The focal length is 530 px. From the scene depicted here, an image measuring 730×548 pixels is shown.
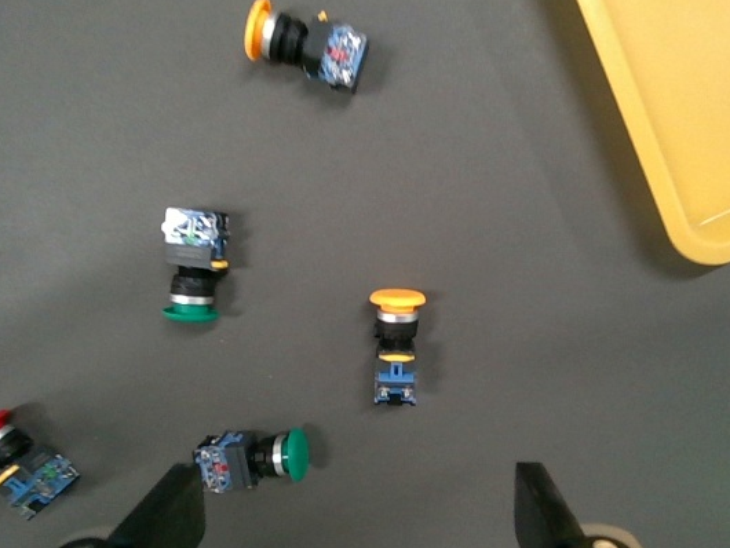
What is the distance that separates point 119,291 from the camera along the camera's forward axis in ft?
1.324

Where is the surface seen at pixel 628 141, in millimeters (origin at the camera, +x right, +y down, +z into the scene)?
(185, -93, 370)

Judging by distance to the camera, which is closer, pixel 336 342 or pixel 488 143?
pixel 488 143

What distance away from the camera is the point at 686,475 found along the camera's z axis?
1.328 feet

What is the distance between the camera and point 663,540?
414mm

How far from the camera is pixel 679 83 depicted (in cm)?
36.1

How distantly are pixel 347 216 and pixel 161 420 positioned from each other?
216 mm

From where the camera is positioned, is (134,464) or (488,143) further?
(134,464)

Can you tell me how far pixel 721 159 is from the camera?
1.203 feet

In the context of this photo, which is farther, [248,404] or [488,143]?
[248,404]

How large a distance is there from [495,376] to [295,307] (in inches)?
6.29

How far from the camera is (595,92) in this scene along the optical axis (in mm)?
366

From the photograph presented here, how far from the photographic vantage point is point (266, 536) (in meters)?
0.427

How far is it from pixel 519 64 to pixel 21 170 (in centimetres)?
36.2

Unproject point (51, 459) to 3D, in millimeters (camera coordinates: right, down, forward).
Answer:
(-245, 145, 416)

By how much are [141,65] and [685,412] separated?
47.6 cm

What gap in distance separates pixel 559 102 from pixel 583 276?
0.124 metres

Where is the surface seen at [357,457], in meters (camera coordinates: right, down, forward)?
(-0.006, 0.145, 0.414)

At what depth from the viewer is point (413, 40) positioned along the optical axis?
14.50 inches

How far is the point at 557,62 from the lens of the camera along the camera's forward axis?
14.37 inches

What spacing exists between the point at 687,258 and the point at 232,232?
318 millimetres
